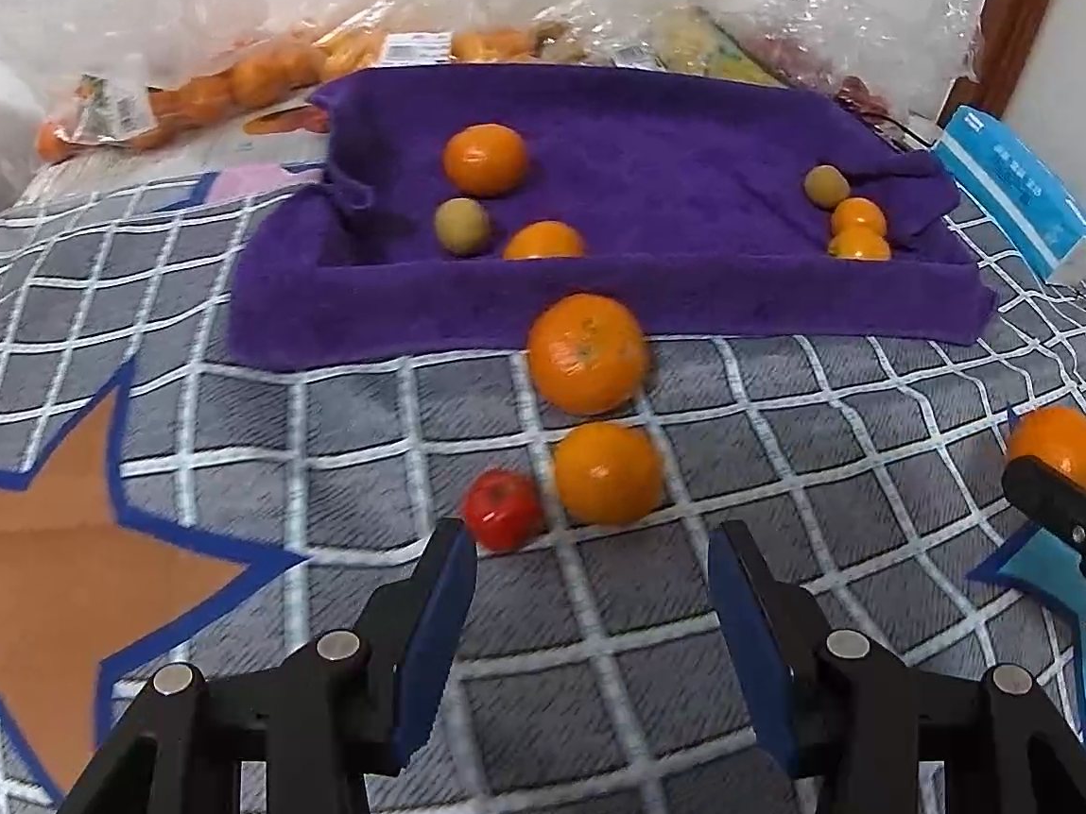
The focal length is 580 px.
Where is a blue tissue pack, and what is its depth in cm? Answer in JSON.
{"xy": [1019, 203], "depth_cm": 34.0}
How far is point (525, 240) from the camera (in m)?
0.218
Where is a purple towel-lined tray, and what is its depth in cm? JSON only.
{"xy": [729, 298], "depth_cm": 23.0}
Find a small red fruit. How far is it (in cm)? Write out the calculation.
Pixel: (501, 510)
Endpoints: (483, 473), (523, 545)
Span in the image = √((523 - 483)² + (545 - 473)²) = 82 px
Real span ≈ 2.4 cm
Distance from the camera = focal length × real span / span in the image = 580 × 2.4 / 82 = 17.0 cm
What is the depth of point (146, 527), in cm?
14.5
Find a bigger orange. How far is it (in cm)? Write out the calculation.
Pixel: (589, 354)
Endpoints: (530, 378), (642, 333)
Span in the image = √((642 - 530)² + (378 - 333)²) = 121 px
Real span ≈ 4.1 cm
Distance from the camera = focal length × real span / span in the image = 580 × 4.1 / 121 = 19.7 cm
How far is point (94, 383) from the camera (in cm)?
17.5
